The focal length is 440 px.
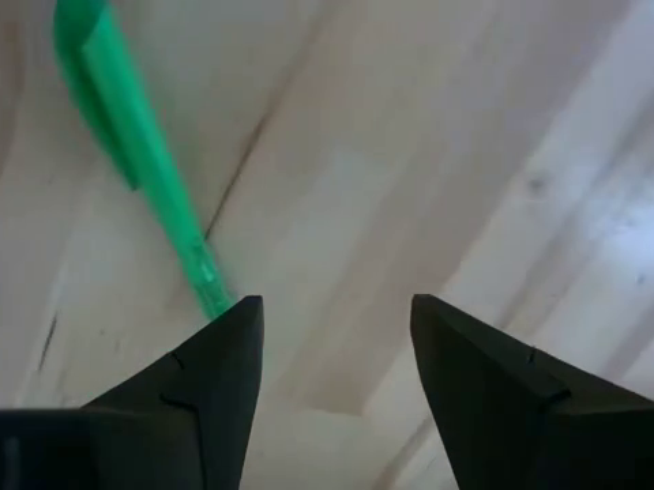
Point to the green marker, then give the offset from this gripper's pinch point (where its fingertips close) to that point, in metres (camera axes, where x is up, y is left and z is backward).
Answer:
(131, 150), offset (0.049, 0.067, -0.028)

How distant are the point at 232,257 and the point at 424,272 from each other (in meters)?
0.086

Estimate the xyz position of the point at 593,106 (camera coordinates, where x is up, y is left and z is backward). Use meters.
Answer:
(0.057, -0.110, -0.187)

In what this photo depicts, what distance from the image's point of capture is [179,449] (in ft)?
0.161

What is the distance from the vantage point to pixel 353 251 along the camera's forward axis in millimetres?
187

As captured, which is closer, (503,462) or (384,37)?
(503,462)

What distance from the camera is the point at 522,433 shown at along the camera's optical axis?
0.217ft

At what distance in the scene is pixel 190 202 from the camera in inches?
6.28

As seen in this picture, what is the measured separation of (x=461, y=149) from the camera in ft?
0.591

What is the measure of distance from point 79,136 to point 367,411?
181 mm

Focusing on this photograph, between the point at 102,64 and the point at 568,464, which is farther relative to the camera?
the point at 102,64

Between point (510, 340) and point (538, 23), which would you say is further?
point (538, 23)

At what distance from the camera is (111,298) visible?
0.167 metres

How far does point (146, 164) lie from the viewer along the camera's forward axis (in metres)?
0.140

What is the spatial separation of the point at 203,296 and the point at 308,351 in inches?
2.26

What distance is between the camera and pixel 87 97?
13.0 centimetres

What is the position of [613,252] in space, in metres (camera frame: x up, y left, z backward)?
(-0.004, -0.139, -0.221)

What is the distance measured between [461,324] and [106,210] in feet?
0.412
